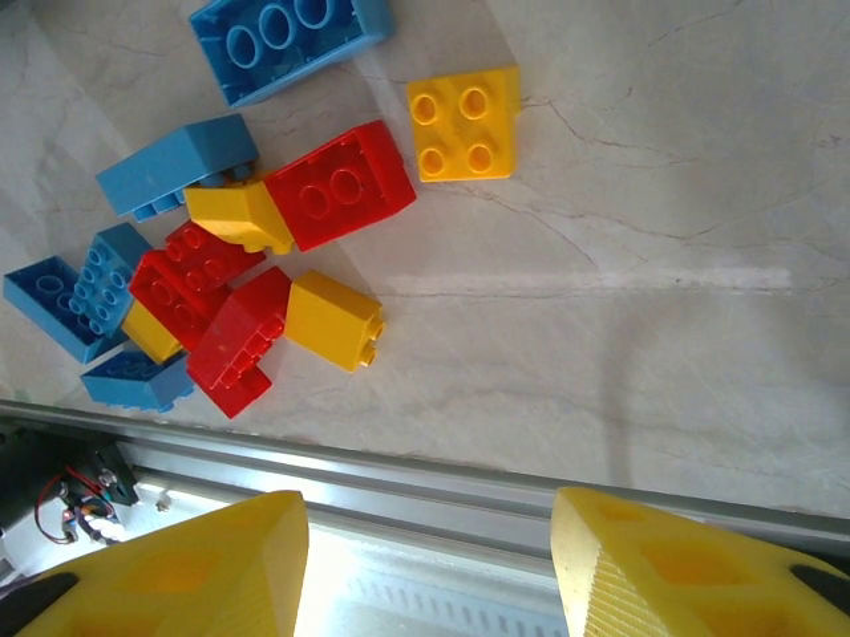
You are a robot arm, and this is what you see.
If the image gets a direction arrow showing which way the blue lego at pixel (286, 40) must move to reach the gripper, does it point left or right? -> Right.
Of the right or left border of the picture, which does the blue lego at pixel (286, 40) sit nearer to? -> Left.
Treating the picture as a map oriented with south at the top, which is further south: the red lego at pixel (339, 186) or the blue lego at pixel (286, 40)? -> The blue lego.
